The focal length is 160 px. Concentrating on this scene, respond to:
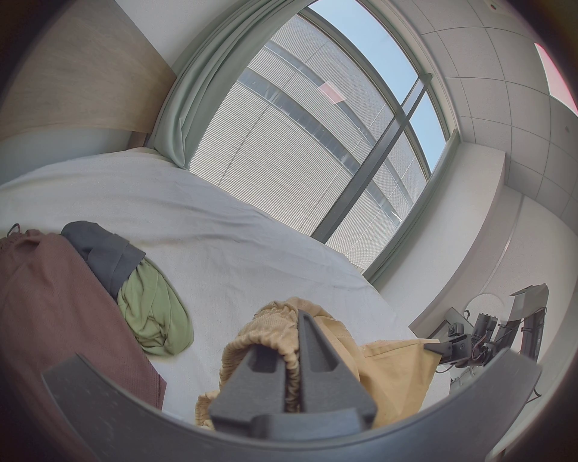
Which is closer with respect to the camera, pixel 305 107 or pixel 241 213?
pixel 241 213

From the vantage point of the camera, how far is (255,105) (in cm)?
87.7

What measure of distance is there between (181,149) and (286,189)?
2.701 feet

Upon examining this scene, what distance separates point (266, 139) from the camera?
3.354 ft

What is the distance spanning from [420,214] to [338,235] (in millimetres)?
1212

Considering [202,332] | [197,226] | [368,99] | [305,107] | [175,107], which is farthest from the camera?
[368,99]

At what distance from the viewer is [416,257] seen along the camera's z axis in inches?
62.72

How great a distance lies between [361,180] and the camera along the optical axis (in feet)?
4.434

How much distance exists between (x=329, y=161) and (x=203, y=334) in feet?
4.661

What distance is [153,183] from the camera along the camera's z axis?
1.471 ft

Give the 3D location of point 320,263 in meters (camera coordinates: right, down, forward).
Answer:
(0.182, 0.184, 0.888)

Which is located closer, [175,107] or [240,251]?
[240,251]

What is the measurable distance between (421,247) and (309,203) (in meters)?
1.546

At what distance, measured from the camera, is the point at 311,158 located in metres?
1.214

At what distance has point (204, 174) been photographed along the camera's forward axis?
0.972 metres

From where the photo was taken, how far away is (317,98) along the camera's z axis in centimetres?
98.6

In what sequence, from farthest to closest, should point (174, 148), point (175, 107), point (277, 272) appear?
point (174, 148) → point (175, 107) → point (277, 272)

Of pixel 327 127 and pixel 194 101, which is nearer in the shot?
pixel 194 101

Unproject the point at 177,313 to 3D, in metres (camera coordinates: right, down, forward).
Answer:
(-0.161, 0.119, 0.180)

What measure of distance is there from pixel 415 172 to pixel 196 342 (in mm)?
2444

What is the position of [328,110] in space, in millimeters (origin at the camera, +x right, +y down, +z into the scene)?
(323, -996, 1059)

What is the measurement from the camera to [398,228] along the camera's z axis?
173.0 centimetres

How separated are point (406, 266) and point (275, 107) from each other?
2.174m
